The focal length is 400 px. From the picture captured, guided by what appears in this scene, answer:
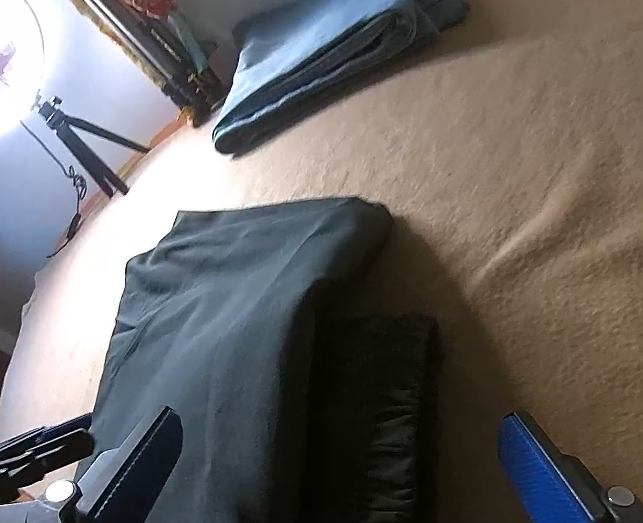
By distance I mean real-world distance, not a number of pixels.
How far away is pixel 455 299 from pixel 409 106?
156 mm

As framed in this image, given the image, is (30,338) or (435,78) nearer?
(435,78)

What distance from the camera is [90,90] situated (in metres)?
0.543

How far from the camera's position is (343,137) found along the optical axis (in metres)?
0.284

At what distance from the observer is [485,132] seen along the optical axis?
211 mm

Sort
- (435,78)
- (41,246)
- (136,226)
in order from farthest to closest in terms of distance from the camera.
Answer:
(41,246) → (136,226) → (435,78)

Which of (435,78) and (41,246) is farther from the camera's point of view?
(41,246)

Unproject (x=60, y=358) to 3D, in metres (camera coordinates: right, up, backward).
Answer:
(-0.330, -0.114, -0.410)

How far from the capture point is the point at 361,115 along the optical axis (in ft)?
0.940

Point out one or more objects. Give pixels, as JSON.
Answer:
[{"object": "waistband", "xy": [384, 428]}]

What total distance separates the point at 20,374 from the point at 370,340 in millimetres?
673

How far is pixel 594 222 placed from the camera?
0.484ft

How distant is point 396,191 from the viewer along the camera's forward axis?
0.225 meters

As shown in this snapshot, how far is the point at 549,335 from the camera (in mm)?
137

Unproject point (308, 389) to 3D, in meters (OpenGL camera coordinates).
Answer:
(-0.005, -0.049, -0.148)

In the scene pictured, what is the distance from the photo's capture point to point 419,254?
7.61 inches

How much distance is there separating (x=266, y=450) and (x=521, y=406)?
0.097 meters

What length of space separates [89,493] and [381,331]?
0.393ft
